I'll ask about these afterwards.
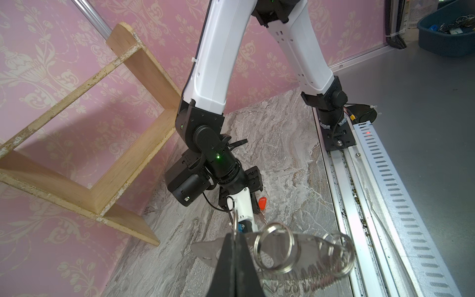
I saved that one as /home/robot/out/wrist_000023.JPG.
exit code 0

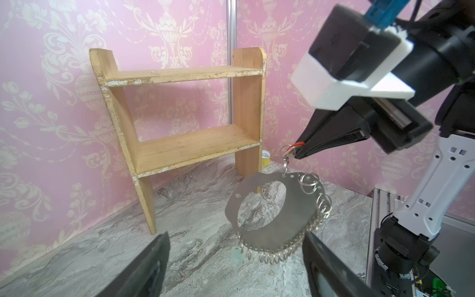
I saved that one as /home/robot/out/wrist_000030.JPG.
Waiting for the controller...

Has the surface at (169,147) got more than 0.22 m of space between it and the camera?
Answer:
Yes
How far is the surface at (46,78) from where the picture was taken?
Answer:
Approximately 0.410 m
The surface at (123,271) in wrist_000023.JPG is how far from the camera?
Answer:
Approximately 0.556 m
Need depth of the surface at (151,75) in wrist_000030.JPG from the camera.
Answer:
Approximately 0.374 m
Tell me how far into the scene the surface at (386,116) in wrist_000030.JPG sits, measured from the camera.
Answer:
Approximately 0.146 m
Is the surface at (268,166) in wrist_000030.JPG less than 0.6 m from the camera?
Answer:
No
